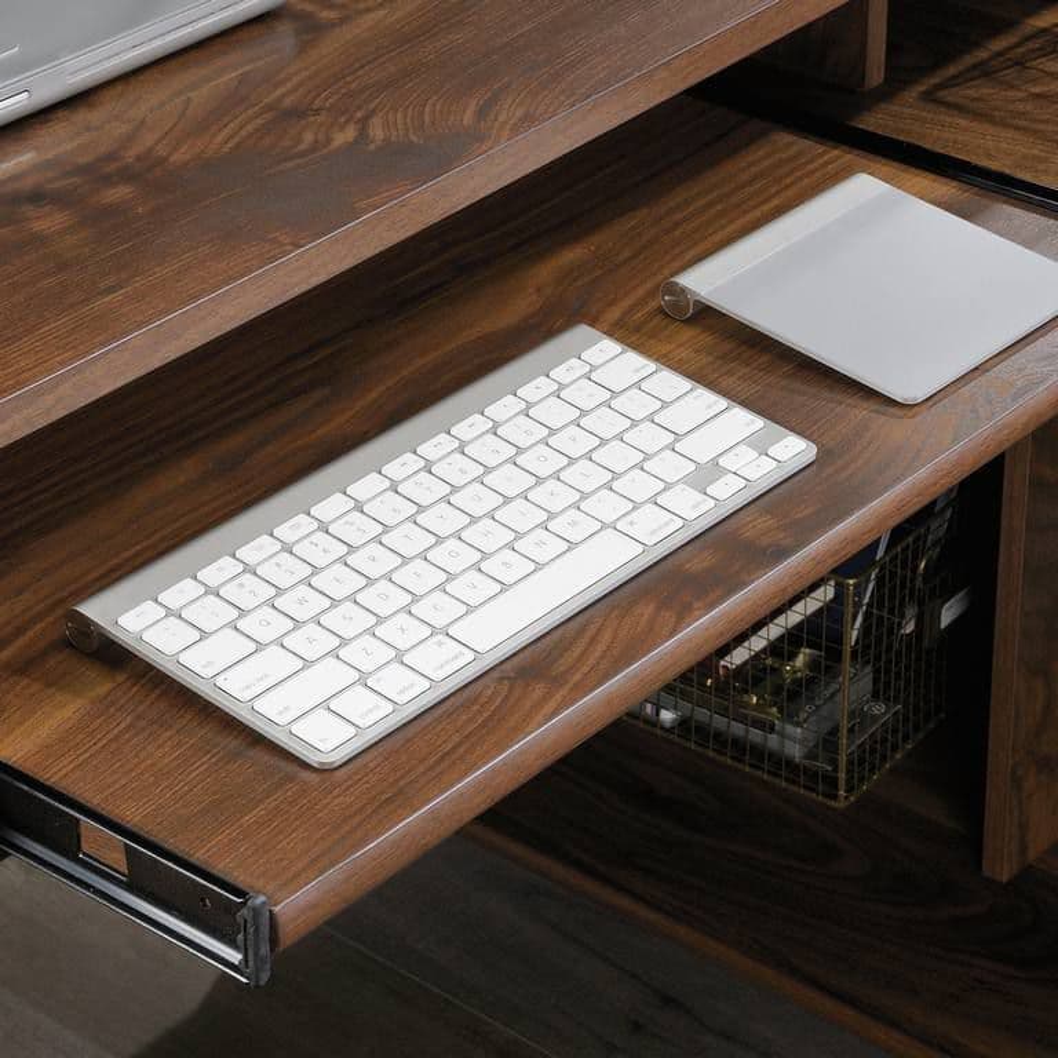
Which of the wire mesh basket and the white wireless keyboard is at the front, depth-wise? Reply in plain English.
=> The white wireless keyboard is closer to the camera.
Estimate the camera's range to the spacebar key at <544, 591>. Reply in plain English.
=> It's 120 cm away.
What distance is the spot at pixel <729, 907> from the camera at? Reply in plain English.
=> Roughly 184 cm.
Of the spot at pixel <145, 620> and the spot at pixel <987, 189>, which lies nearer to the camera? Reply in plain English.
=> the spot at pixel <145, 620>
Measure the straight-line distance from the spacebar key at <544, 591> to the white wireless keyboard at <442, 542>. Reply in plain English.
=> roughly 5 cm
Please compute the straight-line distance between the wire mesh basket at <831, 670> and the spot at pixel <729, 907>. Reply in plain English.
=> About 18 cm, straight-line.
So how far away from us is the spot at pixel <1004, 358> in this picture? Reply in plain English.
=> The camera is 134 cm from the spot at pixel <1004, 358>.
